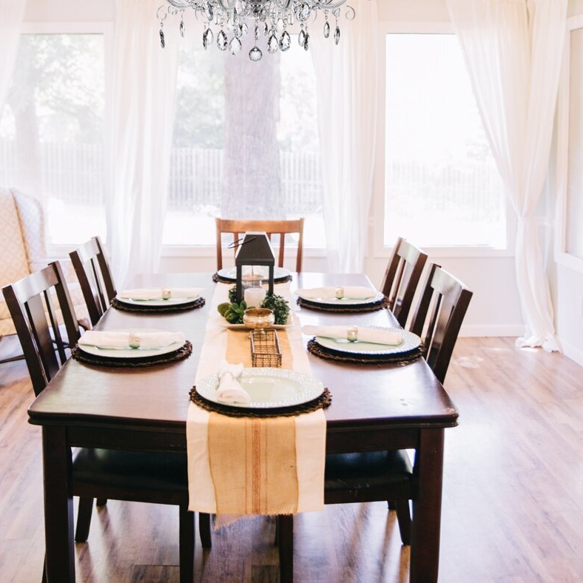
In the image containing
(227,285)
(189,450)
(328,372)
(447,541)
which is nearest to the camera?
(189,450)

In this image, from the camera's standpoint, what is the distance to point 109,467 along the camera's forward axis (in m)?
2.32

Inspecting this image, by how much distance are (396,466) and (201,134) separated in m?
3.70

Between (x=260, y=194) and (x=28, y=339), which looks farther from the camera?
(x=260, y=194)

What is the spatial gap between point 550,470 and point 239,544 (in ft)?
4.72

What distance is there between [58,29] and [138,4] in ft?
1.93

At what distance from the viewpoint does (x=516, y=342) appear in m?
5.65

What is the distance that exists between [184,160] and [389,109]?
1.44 m

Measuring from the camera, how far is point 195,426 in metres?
1.98

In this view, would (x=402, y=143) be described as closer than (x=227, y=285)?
No

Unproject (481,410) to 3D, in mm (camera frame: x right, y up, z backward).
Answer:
(961, -605, -4292)

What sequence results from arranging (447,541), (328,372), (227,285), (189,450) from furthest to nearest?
1. (227,285)
2. (447,541)
3. (328,372)
4. (189,450)

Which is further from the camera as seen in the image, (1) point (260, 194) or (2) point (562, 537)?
(1) point (260, 194)

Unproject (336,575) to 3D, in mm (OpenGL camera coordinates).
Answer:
(141, -904, -2690)

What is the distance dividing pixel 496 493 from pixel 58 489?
188 cm

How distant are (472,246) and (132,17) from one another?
2.76 m

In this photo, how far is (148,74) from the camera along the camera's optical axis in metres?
5.31

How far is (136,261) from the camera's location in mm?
5521

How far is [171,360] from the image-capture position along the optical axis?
8.08 ft

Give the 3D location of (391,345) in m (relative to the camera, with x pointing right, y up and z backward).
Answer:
(0.31, -0.17, -2.58)

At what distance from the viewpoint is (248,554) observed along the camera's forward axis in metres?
2.80

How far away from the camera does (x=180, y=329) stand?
2888mm

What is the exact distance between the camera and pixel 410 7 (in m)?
5.52
